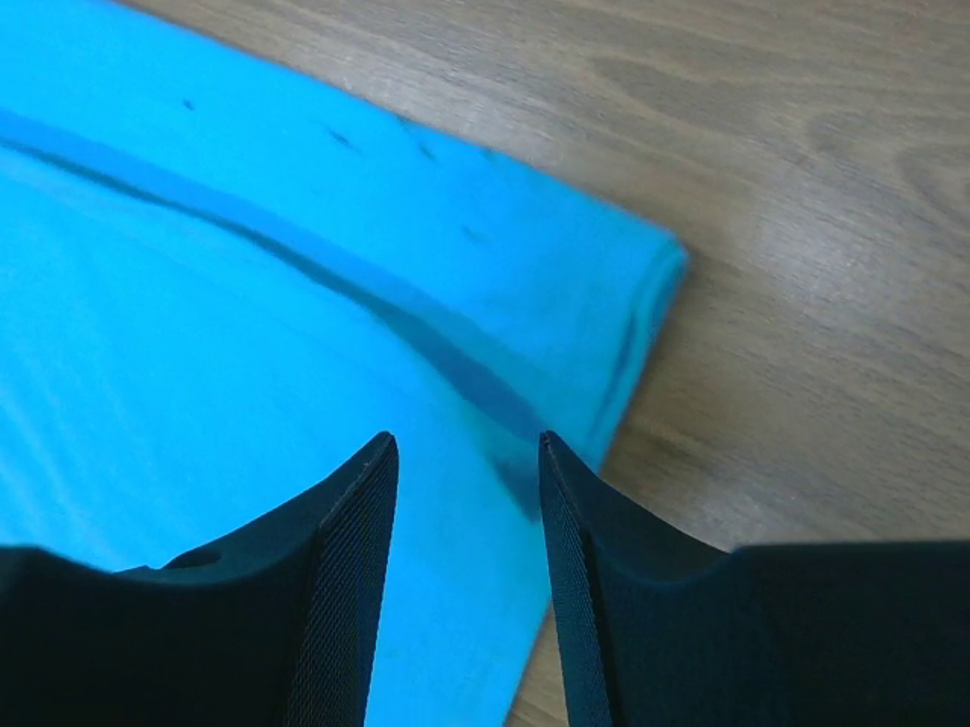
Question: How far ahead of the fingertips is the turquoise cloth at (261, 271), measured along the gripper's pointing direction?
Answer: 7.4cm

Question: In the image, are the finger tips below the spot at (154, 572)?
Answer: no

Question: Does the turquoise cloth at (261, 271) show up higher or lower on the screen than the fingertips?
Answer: higher

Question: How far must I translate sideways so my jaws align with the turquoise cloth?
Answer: left: 7.1cm

